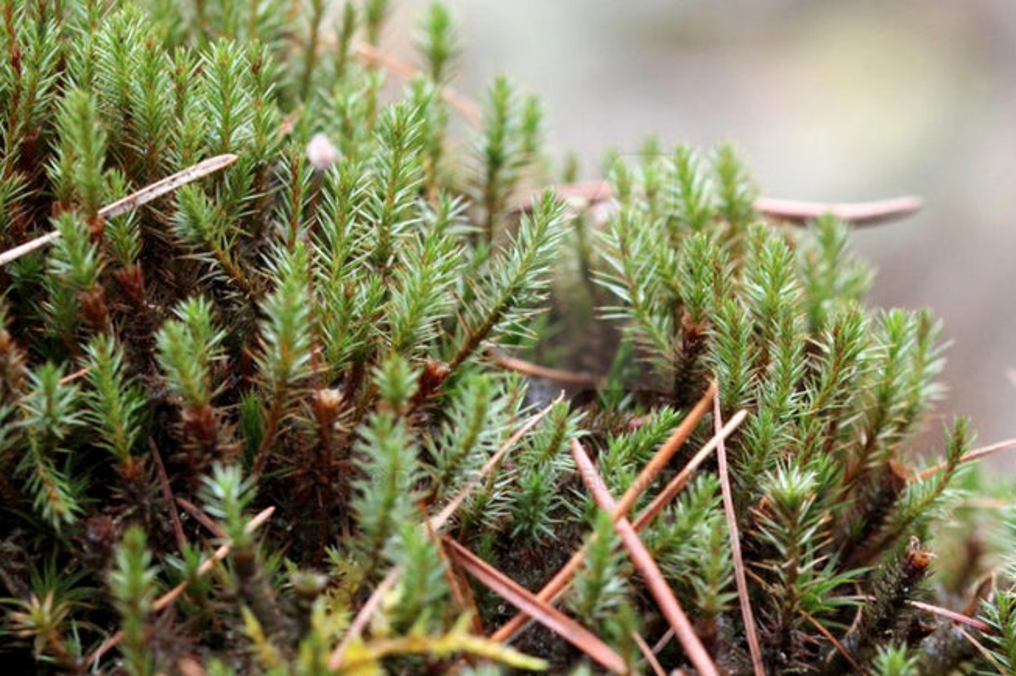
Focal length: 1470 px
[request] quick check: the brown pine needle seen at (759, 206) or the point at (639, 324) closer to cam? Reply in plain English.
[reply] Measured from the camera, the closer of the brown pine needle seen at (759, 206) and the point at (639, 324) is the point at (639, 324).
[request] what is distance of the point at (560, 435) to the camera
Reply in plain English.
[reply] The distance from the camera to the point at (560, 435) is 11.4cm.
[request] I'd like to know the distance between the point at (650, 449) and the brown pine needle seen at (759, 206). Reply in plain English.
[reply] The distance of the point at (650, 449) from the brown pine needle seen at (759, 206) is about 4.5cm.
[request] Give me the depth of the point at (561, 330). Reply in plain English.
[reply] The distance from the camera to the point at (561, 330) is 15.0cm.
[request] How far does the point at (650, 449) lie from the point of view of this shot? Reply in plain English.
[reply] From where the picture was taken, the point at (650, 449) is about 11.9cm away.
